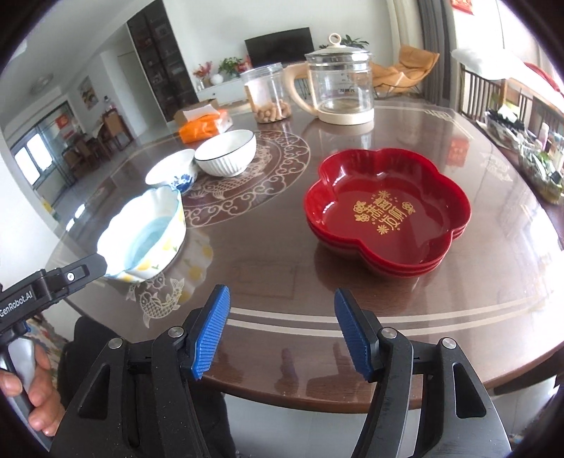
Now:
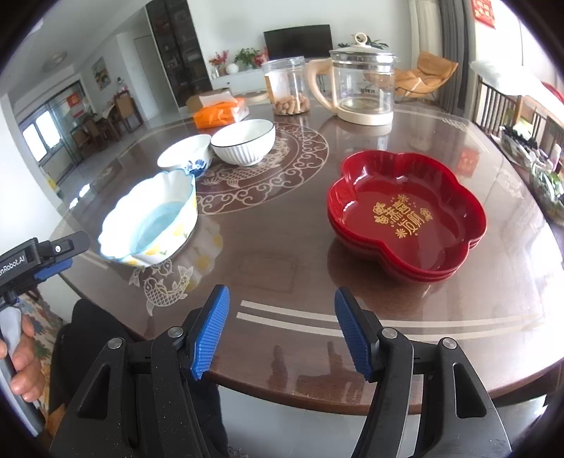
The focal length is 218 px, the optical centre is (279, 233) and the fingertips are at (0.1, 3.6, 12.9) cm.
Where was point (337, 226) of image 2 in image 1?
[316, 228]
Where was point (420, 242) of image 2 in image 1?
[402, 236]
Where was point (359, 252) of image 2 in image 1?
[339, 252]
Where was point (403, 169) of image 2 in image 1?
[383, 165]
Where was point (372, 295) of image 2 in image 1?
[358, 294]
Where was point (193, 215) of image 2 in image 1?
[181, 229]
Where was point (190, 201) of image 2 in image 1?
[177, 216]
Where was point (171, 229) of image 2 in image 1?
[160, 243]
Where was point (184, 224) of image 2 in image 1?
[173, 238]
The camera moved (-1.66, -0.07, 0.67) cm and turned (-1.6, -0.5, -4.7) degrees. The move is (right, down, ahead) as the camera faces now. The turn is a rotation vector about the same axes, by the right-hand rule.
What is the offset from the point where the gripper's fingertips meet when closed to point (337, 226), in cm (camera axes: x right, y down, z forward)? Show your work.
In image 1: (316, 228)
Lens distortion: too large to triangulate
Estimated depth ≈ 18.3 cm
Right of the camera ≈ 5.1 cm
Down from the camera ≈ -0.6 cm
From the fingertips = (right, down, depth) - fingertips = (5.1, -0.6, 18.3) - (0.1, 3.6, 12.9) = (5.0, -4.2, 5.4) cm
Would closing now pinch that exact spot? no
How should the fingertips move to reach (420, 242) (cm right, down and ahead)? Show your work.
In image 1: (402, 236)
Lens distortion: too large to triangulate
Estimated depth ≈ 18.9 cm
Right of the camera ≈ 14.5 cm
Down from the camera ≈ 0.9 cm
From the fingertips = (right, down, depth) - fingertips = (14.5, 0.9, 18.9) - (0.1, 3.6, 12.9) = (14.4, -2.7, 6.0) cm
Would closing now pinch that exact spot? no
